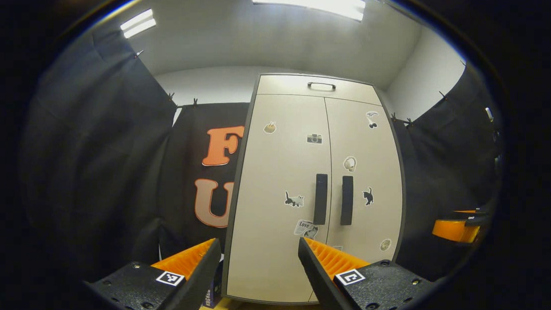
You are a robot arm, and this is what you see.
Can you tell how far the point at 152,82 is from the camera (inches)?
Around 27.2 inches
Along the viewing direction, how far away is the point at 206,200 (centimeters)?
Around 81.2 centimeters
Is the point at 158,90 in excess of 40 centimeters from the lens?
Yes
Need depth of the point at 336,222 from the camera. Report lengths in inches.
Around 14.4 inches
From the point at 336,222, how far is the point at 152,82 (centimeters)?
Around 122.6 centimeters
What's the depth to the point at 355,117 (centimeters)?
Around 50.6 centimeters
